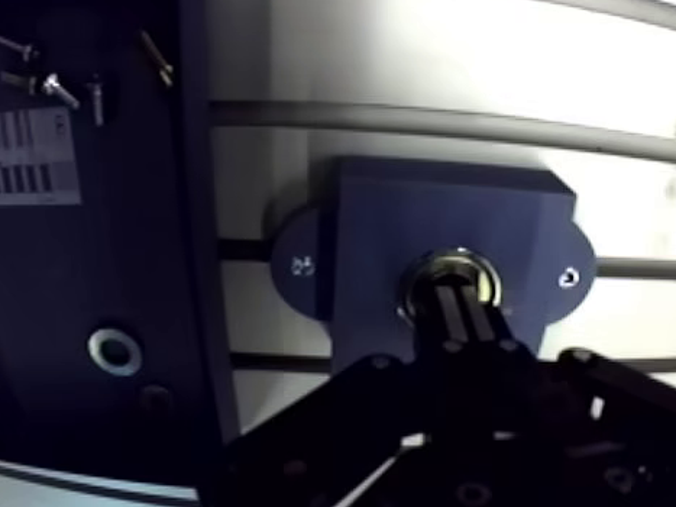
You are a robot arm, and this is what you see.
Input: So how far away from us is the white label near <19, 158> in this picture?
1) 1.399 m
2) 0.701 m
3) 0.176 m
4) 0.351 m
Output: 3)
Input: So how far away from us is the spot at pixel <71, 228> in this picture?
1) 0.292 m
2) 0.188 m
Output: 2)
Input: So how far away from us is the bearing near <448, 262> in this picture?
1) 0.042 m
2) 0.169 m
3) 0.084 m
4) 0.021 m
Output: 2)
